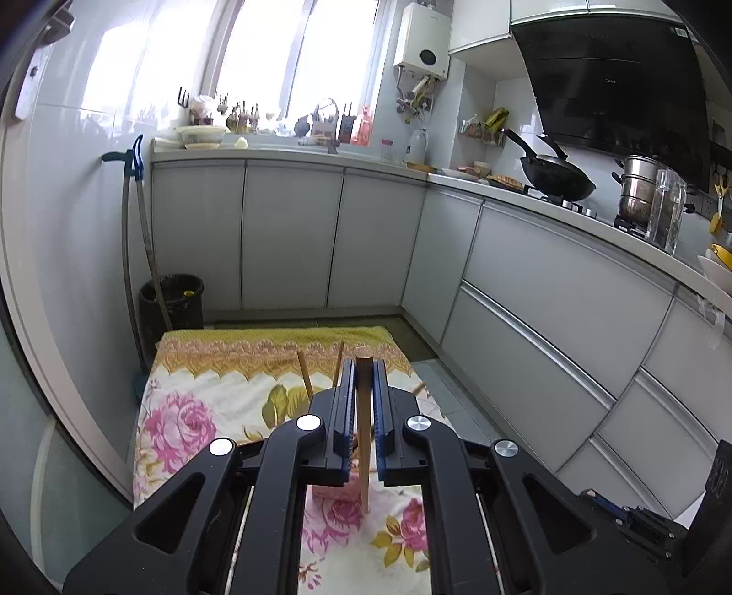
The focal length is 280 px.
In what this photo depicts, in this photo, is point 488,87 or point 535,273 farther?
point 488,87

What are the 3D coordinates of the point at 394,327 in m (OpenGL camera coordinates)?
(0.147, -0.147, -1.459)

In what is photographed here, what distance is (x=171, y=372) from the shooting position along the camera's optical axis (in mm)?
482

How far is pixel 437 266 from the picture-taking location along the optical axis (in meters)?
1.21

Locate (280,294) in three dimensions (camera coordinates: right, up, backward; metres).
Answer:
(-0.390, 0.020, -1.240)

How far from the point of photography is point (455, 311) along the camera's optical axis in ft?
3.60

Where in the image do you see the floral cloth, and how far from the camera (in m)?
(197,412), 0.423 m

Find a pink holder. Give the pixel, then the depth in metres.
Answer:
(336, 492), 0.335 metres

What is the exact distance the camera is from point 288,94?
1360mm

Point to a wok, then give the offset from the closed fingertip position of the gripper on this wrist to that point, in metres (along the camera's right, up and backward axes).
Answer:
(556, 176), offset (0.692, 0.480, -0.653)

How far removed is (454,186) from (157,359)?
1.15m

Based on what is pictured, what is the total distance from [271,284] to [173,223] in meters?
0.52

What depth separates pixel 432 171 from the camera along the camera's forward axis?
1.47 meters

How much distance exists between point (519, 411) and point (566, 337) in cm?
30.6

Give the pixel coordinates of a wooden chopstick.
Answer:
[364,435]

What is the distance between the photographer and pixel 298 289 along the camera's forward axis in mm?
1259

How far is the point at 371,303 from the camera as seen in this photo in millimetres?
1451

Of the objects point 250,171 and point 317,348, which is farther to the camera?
point 250,171

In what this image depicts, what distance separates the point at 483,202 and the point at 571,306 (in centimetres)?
49.4

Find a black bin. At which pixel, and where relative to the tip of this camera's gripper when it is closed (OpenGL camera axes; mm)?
(172, 302), offset (-632, 24, -633)

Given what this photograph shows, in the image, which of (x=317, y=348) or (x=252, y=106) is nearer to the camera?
(x=317, y=348)

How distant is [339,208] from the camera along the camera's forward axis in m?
1.15
